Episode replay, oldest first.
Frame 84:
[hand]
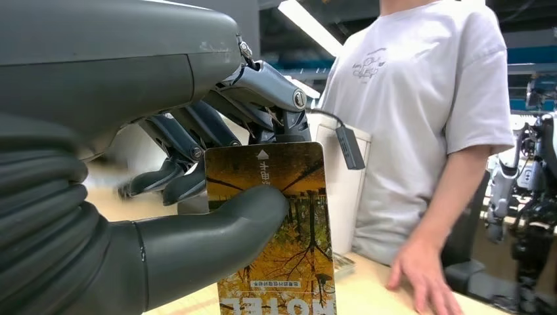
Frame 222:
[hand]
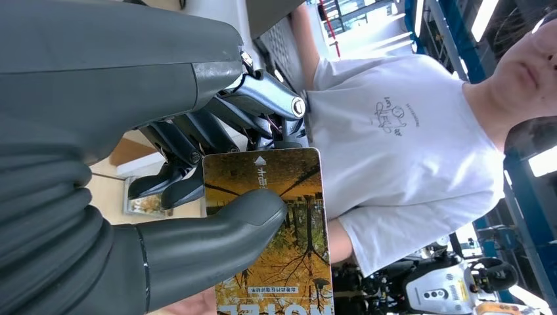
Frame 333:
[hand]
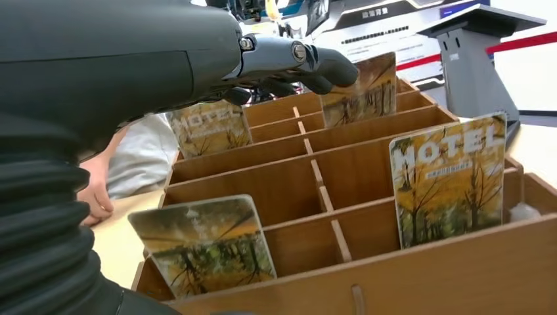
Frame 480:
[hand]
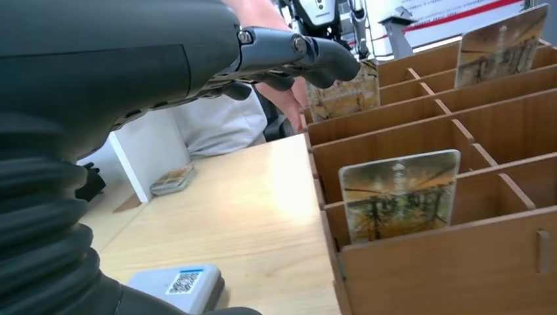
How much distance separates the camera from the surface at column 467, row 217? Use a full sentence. The estimated depth of the surface at column 467, row 217 from the camera is 6.4in.
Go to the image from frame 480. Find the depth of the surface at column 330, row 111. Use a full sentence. The camera sees the surface at column 330, row 111 at a depth of 8.8in.
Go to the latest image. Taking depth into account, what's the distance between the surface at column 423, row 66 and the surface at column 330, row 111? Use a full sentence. Taking depth into account, the surface at column 423, row 66 and the surface at column 330, row 111 are 4.0in apart.
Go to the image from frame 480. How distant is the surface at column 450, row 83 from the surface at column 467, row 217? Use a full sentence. A string stretched from the surface at column 467, row 217 to the surface at column 450, row 83 would measure 4.7in.
